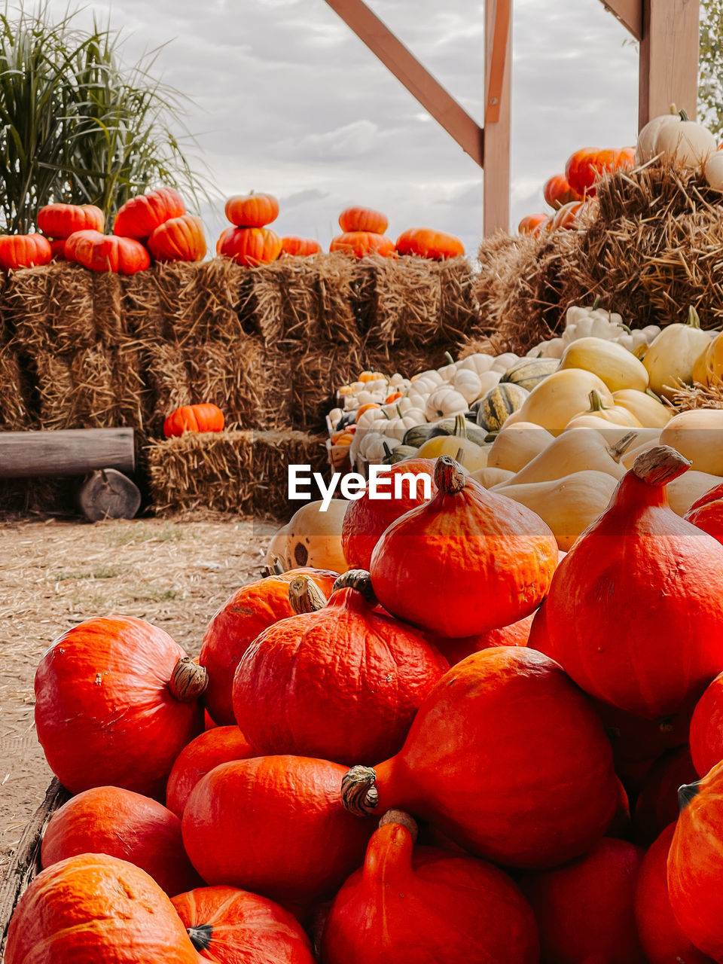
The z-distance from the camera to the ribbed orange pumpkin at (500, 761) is 36 inches.
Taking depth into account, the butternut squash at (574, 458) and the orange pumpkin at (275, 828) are 35 inches apart.
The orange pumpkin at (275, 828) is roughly 6 inches across.
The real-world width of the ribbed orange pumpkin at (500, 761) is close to 7 inches.
